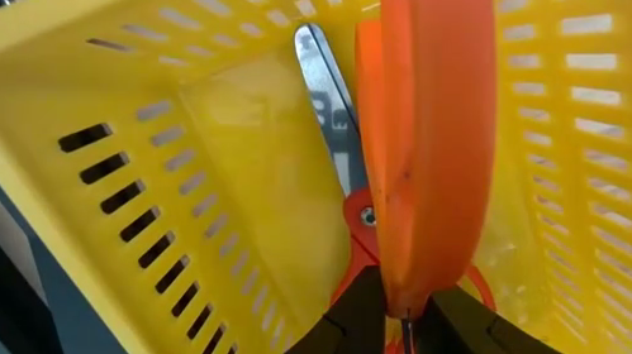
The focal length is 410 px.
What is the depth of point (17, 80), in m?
0.070
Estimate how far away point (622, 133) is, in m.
0.081
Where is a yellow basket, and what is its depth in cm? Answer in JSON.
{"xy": [137, 127], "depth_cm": 9.9}
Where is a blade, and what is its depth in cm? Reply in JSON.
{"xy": [326, 84], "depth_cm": 11.4}
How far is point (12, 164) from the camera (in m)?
0.069
